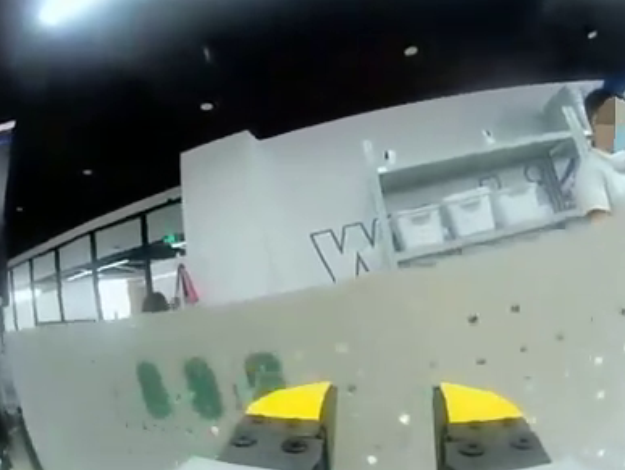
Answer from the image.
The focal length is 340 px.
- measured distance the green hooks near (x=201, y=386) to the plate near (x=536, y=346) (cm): 22
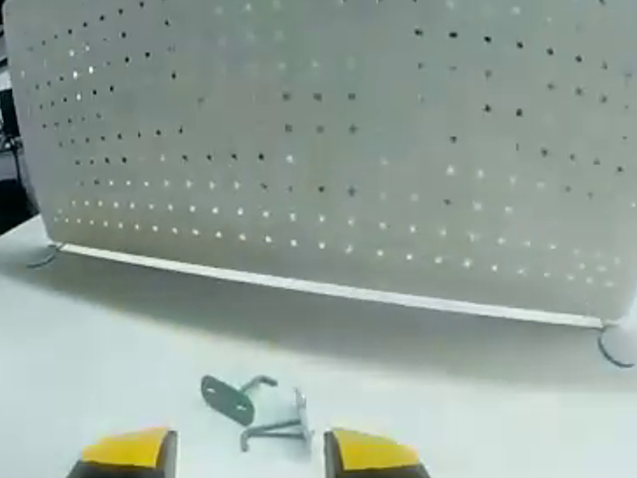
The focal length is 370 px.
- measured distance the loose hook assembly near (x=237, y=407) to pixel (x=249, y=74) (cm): 25
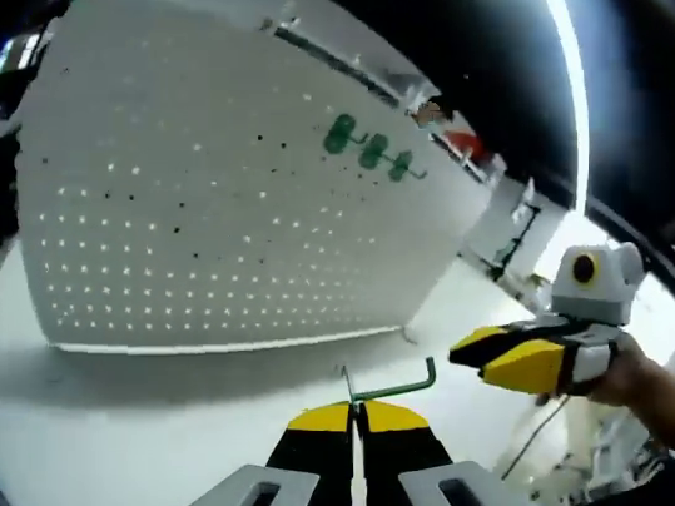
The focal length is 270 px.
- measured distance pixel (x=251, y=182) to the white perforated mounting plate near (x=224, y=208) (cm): 4
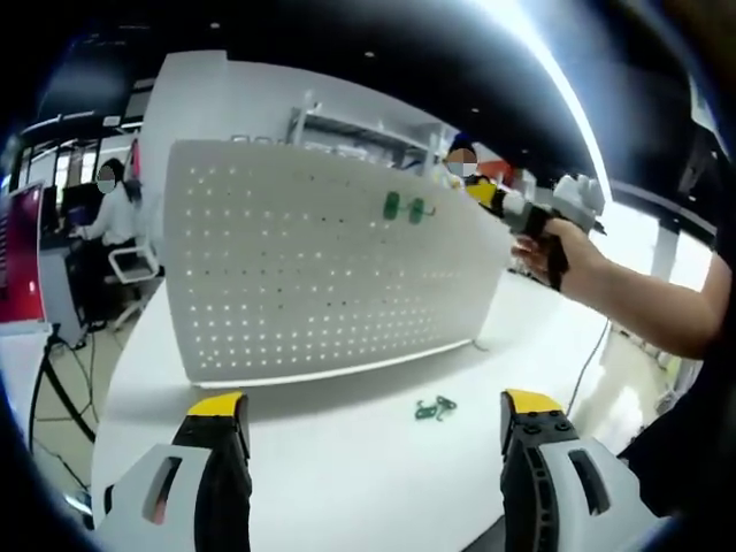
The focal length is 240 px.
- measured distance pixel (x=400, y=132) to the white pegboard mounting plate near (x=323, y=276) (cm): 325
